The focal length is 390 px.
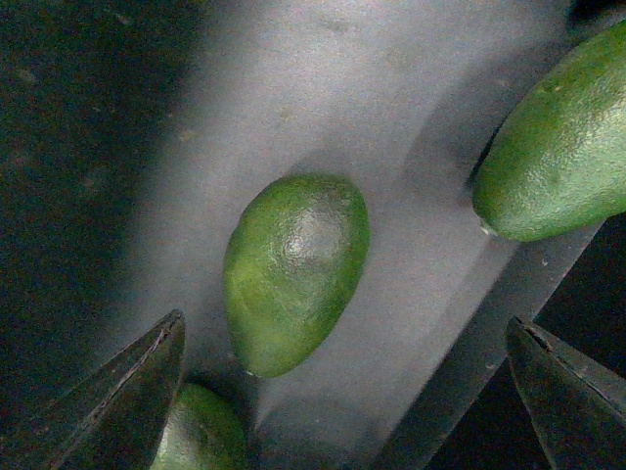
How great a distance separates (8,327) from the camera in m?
0.226

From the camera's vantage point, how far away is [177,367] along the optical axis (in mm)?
96

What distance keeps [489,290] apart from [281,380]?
0.399 feet

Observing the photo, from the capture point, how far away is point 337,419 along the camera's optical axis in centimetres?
22.3

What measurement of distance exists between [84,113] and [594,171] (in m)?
0.215

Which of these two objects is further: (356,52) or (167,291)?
(167,291)

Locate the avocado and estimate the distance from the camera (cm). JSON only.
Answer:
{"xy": [296, 270], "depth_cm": 14.0}

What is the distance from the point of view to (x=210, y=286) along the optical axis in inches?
8.10

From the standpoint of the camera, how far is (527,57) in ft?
0.529

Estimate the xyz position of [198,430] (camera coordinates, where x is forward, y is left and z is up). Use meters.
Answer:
(0.181, 0.054, -0.089)

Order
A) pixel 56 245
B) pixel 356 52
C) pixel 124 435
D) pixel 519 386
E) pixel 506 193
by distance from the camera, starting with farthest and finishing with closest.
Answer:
pixel 56 245 > pixel 356 52 > pixel 506 193 > pixel 519 386 > pixel 124 435

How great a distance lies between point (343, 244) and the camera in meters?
0.143

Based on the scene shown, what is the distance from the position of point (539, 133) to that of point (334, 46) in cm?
9.1

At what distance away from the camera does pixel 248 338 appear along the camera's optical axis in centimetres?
15.5

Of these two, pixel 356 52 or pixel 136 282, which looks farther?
pixel 136 282

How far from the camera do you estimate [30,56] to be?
7.25 inches

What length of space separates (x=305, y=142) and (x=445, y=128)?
6.3cm

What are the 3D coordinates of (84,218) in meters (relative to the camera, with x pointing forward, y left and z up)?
(0.202, 0.120, 0.011)
